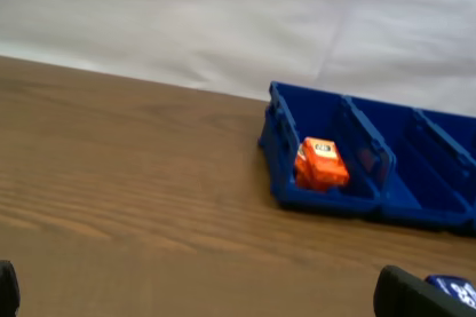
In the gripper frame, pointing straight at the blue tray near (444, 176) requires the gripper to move down.
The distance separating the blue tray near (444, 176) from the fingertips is 42.8 centimetres.
